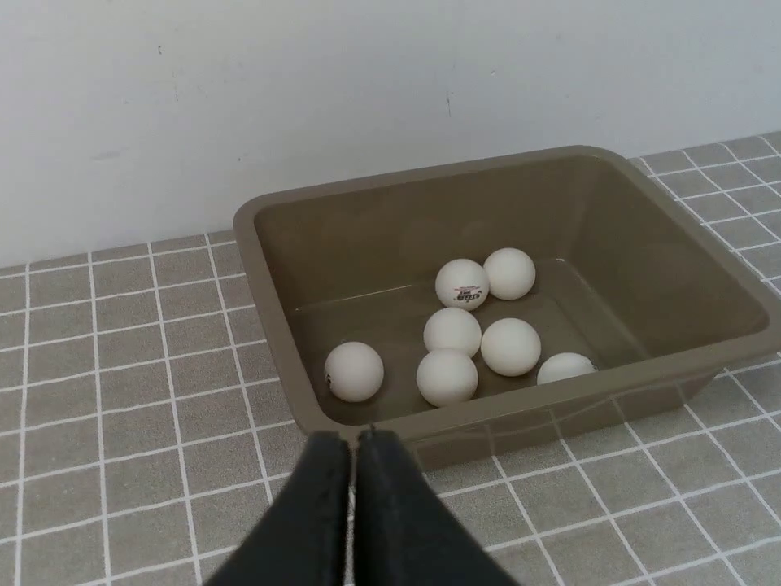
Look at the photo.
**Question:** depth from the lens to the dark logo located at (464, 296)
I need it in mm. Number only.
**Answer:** 547

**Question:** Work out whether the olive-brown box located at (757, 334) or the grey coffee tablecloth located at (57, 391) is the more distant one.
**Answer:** grey coffee tablecloth

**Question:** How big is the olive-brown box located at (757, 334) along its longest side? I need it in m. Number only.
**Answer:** 0.299

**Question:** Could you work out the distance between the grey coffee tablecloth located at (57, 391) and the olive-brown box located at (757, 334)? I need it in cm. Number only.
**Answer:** 43.3

